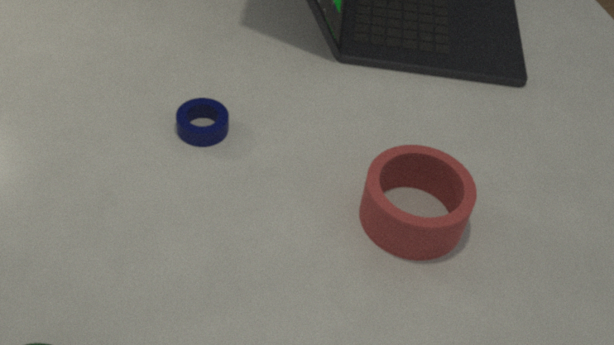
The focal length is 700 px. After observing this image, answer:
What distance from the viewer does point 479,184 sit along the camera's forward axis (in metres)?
0.697

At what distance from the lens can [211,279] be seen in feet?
1.944

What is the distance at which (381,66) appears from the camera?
2.628 feet

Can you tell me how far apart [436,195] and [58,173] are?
14.13 inches

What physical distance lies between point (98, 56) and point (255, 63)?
17.4 centimetres

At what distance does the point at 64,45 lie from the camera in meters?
0.783

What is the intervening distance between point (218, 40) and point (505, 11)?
1.186ft

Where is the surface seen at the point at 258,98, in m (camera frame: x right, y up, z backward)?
(-0.052, 0.079, -0.752)

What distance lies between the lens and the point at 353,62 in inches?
31.53

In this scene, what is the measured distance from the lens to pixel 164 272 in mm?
593

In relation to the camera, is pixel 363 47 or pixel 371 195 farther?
pixel 363 47

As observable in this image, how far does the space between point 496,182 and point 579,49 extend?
10.73 inches

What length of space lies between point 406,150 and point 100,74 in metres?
0.342

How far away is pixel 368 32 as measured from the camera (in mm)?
830

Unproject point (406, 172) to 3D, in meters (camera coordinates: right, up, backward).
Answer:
(0.095, 0.000, -0.669)

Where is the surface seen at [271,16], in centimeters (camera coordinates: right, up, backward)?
(-4.3, 18.9, -85.5)

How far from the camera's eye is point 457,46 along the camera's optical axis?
827 millimetres

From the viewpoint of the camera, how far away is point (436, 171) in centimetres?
65.9

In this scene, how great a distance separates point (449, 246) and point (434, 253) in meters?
0.016
